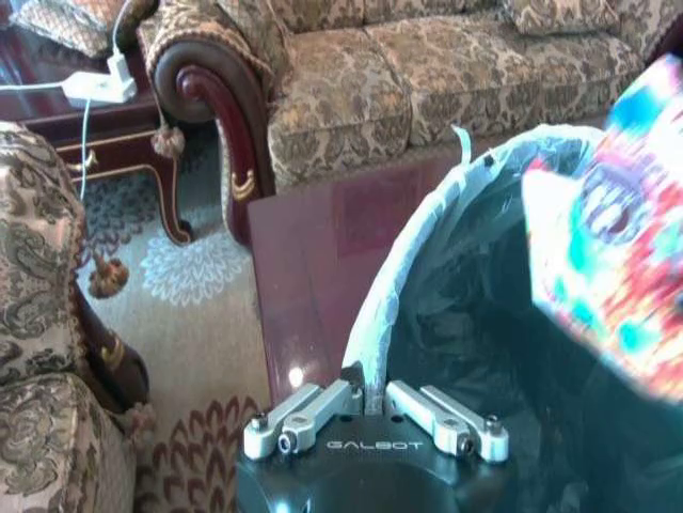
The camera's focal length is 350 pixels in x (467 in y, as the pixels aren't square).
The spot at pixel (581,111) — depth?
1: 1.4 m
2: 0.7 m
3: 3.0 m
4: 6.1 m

1

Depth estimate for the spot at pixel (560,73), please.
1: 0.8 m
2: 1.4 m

2

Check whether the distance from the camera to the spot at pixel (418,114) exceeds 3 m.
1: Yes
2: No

2

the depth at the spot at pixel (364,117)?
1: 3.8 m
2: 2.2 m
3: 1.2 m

3

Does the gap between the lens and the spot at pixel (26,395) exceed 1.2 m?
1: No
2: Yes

1

